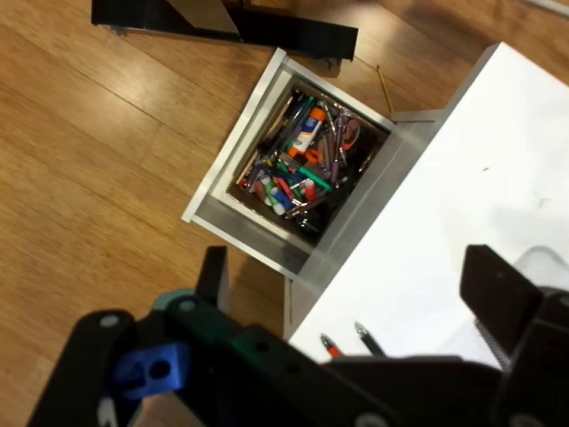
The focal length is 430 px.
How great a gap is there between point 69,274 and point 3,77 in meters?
0.56

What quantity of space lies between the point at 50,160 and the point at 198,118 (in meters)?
0.42

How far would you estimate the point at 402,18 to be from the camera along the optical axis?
1.11 meters

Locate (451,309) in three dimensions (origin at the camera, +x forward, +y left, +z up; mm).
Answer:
(493, -185, -106)

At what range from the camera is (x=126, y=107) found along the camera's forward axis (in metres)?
1.13

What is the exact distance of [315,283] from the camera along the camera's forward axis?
56.3 centimetres

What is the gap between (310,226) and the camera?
0.80m

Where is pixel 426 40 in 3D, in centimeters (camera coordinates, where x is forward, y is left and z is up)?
(112.6, -35.8, 43.9)

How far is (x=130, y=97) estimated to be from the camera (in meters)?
1.12

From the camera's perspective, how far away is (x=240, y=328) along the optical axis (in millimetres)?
100

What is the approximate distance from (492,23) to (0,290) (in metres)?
1.52

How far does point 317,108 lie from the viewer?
76.5 cm

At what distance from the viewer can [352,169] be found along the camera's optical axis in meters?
0.78

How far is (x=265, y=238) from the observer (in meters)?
0.84

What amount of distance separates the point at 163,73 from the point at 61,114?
0.972 ft

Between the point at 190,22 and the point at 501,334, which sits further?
the point at 190,22

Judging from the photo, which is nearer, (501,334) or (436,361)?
(436,361)

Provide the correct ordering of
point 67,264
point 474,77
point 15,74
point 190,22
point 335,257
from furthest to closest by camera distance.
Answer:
1. point 67,264
2. point 15,74
3. point 190,22
4. point 335,257
5. point 474,77

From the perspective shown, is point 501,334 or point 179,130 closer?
point 501,334

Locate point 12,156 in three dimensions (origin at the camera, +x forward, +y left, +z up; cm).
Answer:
(114.5, 73.9, 15.5)

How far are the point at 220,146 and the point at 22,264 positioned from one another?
0.67 metres

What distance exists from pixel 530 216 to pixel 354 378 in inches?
17.97

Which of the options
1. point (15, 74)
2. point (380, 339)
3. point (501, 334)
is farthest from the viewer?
point (15, 74)
